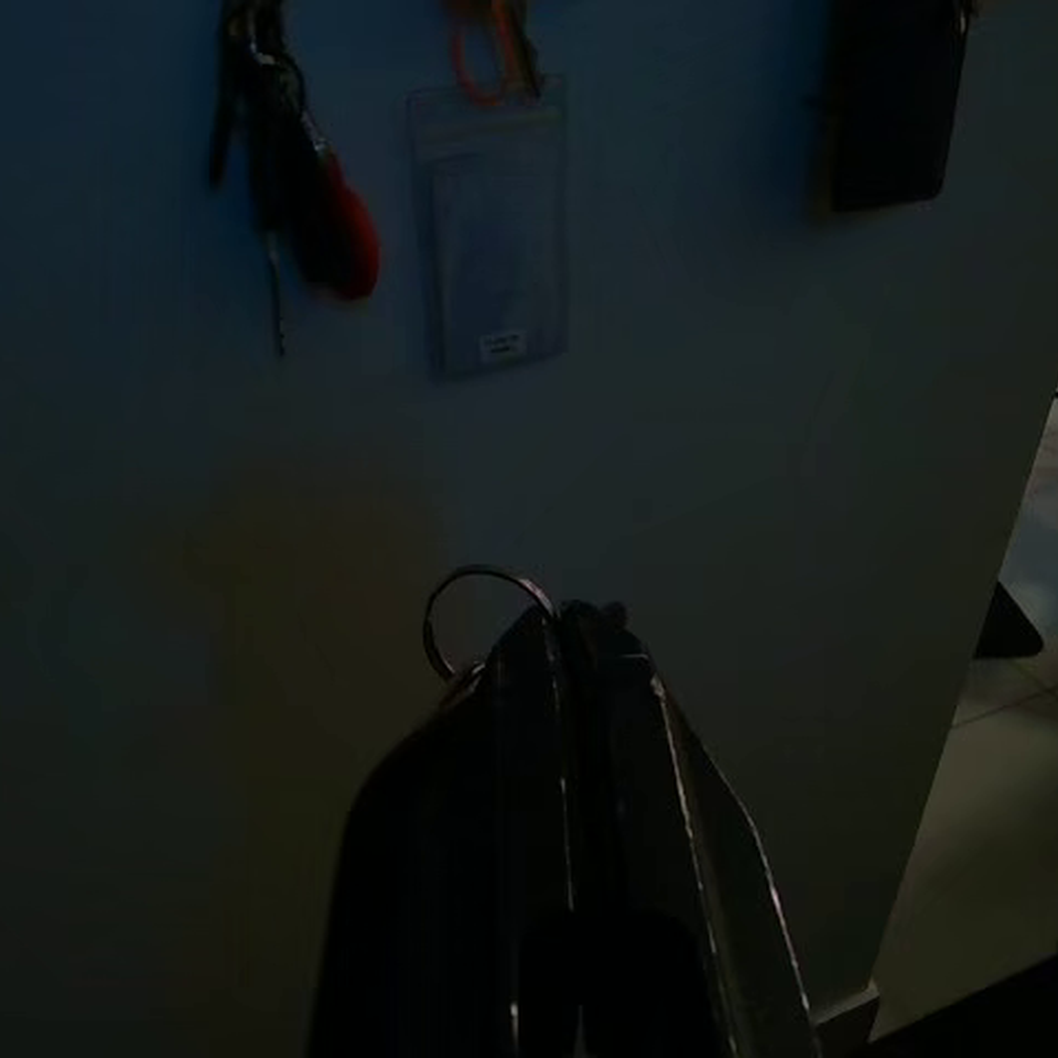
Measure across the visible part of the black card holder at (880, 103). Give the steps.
True size ≈ 4.3 cm
Opposite edges: (831, 101), (954, 108)
Apparent size = sqrt((954 - 831)^2 + (108 - 101)^2) = 123 px
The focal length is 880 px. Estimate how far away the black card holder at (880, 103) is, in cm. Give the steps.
Depth = focal length * true size / apparent size = 880 * 4.3 / 123 = 30.8 cm
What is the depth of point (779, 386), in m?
0.37
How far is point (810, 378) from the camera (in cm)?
37.6
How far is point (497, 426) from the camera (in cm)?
31.9
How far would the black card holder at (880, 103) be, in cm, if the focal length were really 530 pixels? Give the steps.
Depth = focal length * true size / apparent size = 530 * 4.3 / 123 = 18.5 cm
